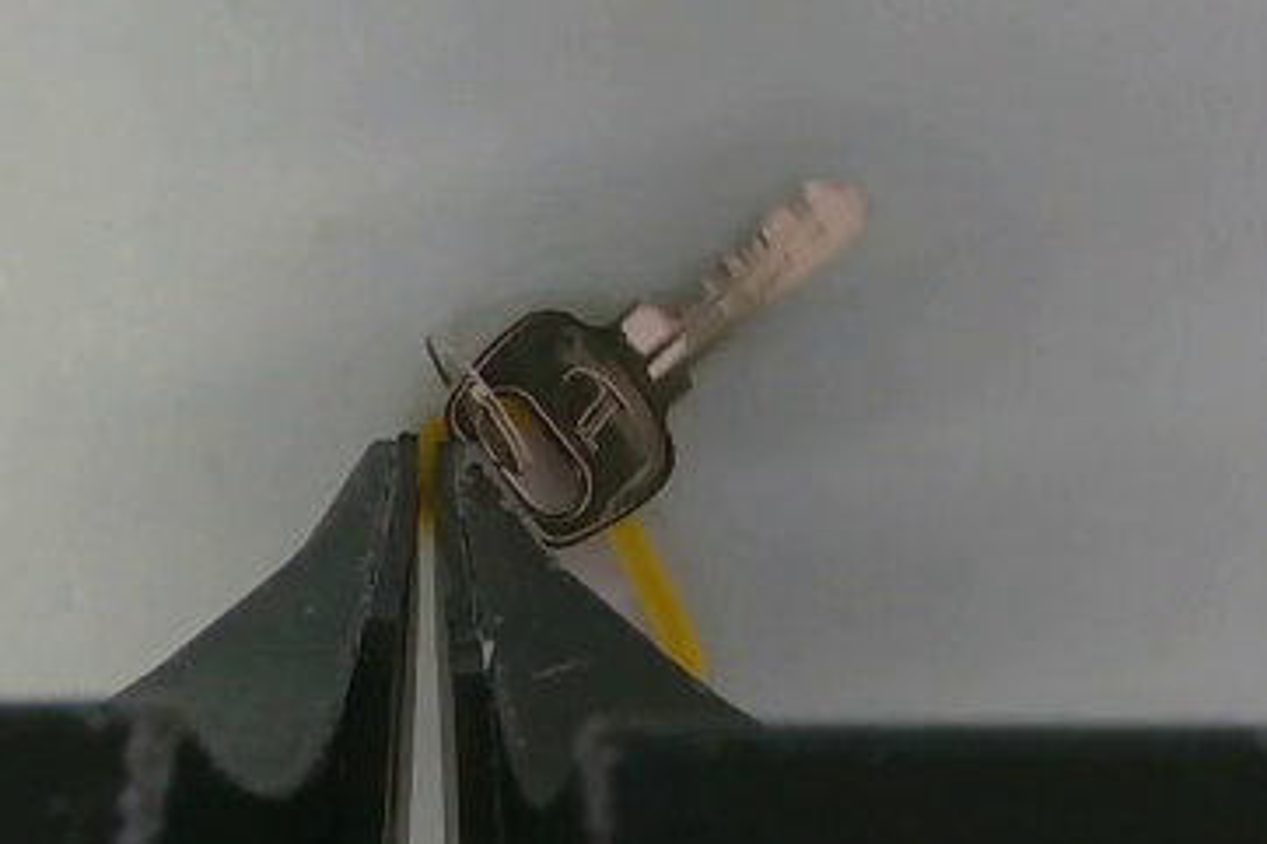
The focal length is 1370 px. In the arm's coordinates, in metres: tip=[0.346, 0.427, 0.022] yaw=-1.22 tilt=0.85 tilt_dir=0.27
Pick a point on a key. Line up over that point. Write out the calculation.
Key: at (649, 355)
Spot straight below the gripper: (419, 459)
Offset right in the image: about 0.025 m
Offset up in the image: about 0.012 m
Image right, in the arm's axes = (cos(yaw), sin(yaw)) = (cos(-1.22), sin(-1.22)) = (0.344, -0.939)
Image up, in the arm's axes = (-sin(yaw), cos(yaw)) = (0.939, 0.344)
Move = offset right * image right + offset up * image up = 0.025 * (0.344, -0.939) + 0.012 * (0.939, 0.344) = (0.020, -0.019) m
Target = tip + move = (0.346, 0.427) + (0.020, -0.019) = (0.366, 0.408) m
Length of the move = sqrt(0.020^2 + (-0.019)^2) = 0.028 m
Lined up before the move (within 0.02 m)? 0.028 >= 0.02, so no
